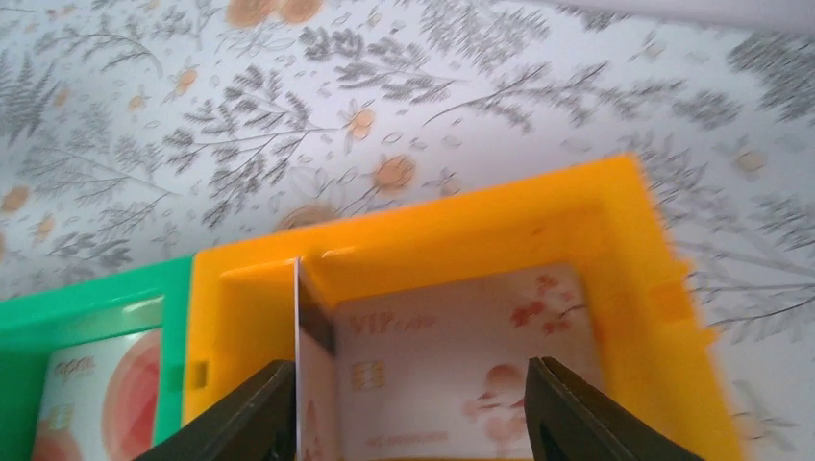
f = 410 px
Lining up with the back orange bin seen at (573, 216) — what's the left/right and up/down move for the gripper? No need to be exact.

right 0.04 m, up 0.03 m

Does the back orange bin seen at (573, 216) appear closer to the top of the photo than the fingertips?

yes

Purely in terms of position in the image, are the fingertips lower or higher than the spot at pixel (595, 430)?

higher

